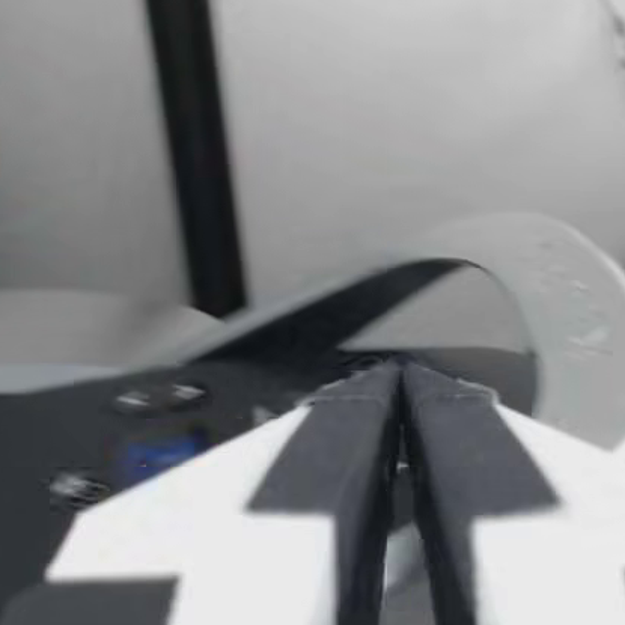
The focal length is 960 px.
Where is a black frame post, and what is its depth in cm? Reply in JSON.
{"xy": [178, 8], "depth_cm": 34.5}
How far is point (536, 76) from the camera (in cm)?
54.0
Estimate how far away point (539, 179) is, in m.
0.585
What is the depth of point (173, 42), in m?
0.352
